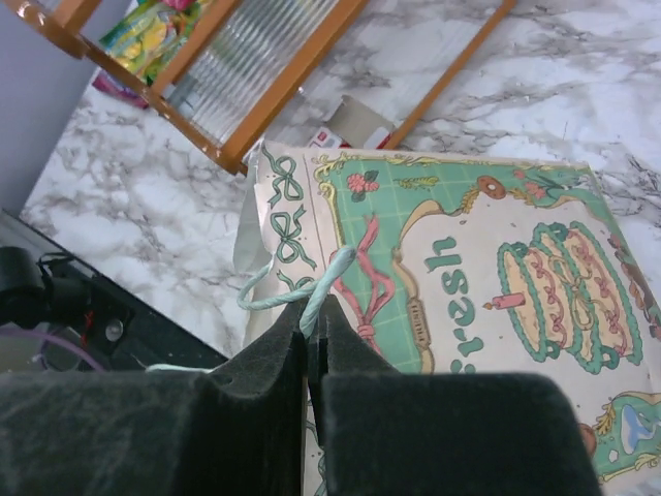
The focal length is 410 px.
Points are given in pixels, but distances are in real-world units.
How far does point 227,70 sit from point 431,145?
8.87 inches

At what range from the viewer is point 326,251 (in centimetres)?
20.4

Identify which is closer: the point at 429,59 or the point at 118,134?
the point at 429,59

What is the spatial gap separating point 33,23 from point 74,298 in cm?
41.6

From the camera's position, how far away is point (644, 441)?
0.662 ft

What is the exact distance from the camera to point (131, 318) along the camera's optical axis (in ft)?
1.799

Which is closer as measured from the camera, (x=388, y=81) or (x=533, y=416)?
(x=533, y=416)

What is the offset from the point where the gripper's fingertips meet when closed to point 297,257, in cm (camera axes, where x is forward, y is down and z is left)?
(5.1, -1.4, 1.0)

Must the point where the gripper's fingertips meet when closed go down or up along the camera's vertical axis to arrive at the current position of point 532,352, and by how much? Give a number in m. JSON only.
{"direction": "down", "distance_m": 0.035}

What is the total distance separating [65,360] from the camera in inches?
22.65

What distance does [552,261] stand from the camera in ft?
0.774

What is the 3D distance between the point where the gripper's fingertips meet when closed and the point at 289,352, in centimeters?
6.1

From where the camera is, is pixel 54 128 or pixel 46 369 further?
pixel 54 128

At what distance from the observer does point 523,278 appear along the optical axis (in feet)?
0.737

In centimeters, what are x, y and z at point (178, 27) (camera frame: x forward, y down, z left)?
(56.9, -31.5, 21.8)

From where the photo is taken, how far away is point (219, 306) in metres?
0.503

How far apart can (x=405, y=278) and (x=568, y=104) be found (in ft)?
1.072

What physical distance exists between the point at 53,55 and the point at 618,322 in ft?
2.834

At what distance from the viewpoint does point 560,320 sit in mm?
220

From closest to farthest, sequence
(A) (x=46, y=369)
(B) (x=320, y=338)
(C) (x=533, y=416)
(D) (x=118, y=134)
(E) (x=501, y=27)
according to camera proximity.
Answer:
(C) (x=533, y=416), (B) (x=320, y=338), (E) (x=501, y=27), (A) (x=46, y=369), (D) (x=118, y=134)

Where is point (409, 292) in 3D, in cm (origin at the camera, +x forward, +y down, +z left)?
(20.3, 2.1, -3.8)

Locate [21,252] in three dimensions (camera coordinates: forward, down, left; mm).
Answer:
(494, 3, 383)

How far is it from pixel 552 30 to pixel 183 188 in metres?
0.489

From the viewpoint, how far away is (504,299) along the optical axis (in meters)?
0.215

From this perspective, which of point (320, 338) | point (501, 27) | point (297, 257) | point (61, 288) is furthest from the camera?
point (61, 288)

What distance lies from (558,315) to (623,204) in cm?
22.0

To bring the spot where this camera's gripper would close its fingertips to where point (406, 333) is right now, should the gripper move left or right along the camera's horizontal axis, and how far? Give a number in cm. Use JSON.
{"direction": "right", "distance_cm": 4.2}
